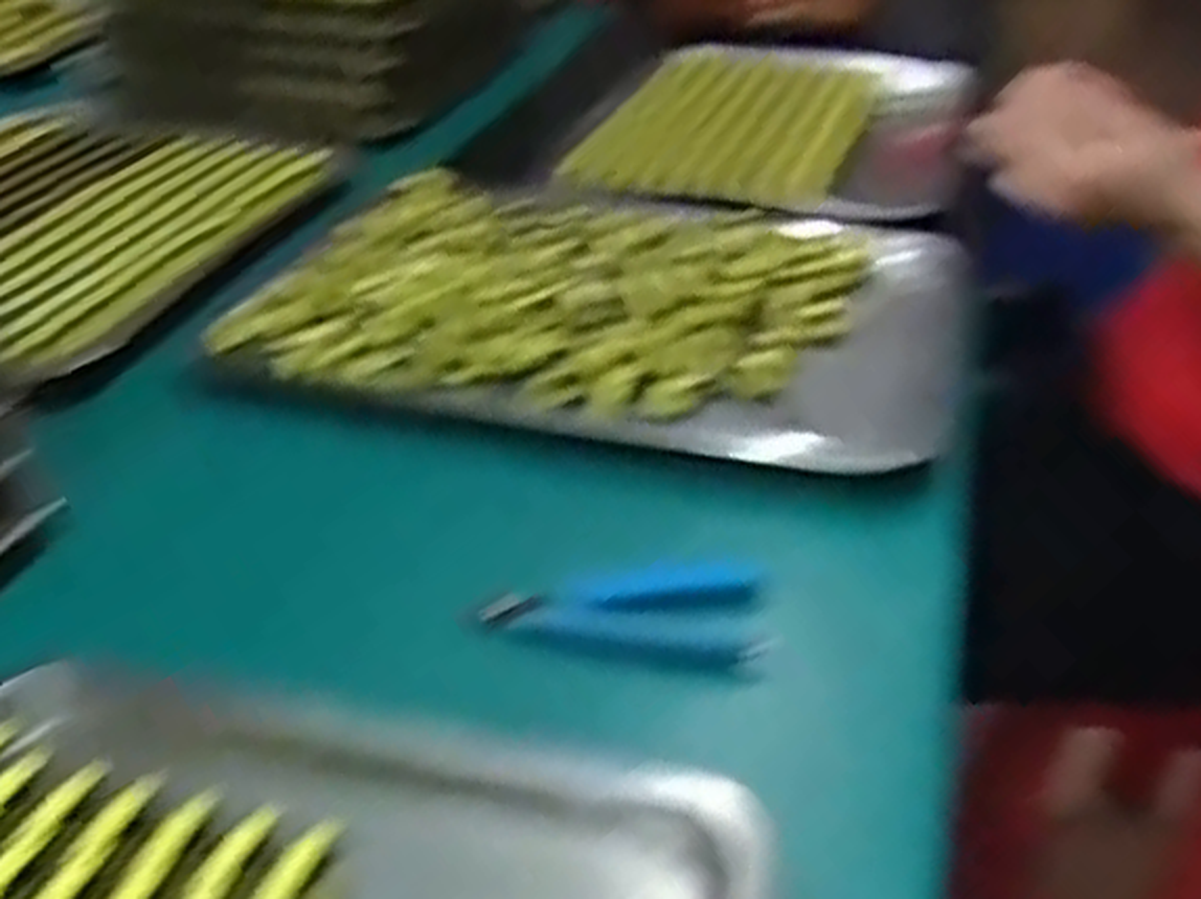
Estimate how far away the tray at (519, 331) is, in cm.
72.1
